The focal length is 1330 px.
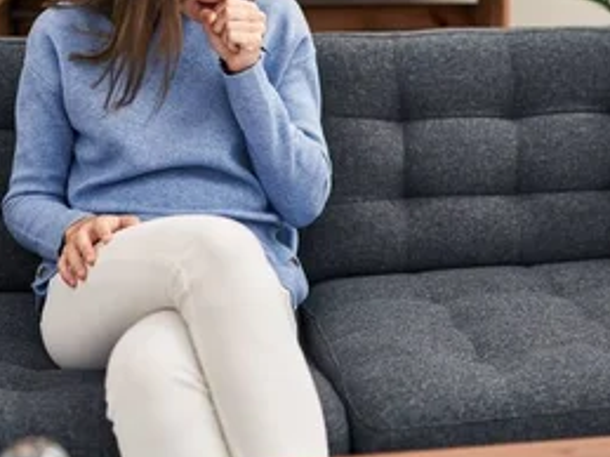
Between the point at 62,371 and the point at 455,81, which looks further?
the point at 455,81

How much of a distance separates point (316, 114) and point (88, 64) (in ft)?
1.05

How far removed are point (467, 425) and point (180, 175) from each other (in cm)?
52

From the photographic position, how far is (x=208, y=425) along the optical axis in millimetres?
1375

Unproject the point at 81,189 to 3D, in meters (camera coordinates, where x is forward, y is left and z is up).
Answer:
(1.79, 0.30, 0.05)

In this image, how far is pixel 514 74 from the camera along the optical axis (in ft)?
6.89

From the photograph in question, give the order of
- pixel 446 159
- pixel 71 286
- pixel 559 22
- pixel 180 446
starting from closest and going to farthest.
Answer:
1. pixel 180 446
2. pixel 71 286
3. pixel 446 159
4. pixel 559 22

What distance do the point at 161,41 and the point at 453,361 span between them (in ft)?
1.85

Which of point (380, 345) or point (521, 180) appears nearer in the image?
point (380, 345)

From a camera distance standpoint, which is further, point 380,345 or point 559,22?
point 559,22

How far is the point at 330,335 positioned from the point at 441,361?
0.20 m

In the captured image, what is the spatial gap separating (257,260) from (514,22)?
2.04 m

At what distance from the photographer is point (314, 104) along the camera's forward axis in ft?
6.13

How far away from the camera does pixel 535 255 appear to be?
2077mm

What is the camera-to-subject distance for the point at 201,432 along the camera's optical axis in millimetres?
1365

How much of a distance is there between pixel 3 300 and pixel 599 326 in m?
0.84

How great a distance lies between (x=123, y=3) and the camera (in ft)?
5.80

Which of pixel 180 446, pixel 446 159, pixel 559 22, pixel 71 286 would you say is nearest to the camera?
pixel 180 446

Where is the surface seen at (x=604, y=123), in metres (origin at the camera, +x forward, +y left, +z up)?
(2.10, -0.47, 0.17)

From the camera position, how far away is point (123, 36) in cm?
175

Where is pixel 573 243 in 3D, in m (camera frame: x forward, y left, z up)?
(2.08, -0.42, -0.02)

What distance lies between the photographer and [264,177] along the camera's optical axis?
5.81ft

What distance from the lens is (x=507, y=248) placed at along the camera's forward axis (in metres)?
2.07
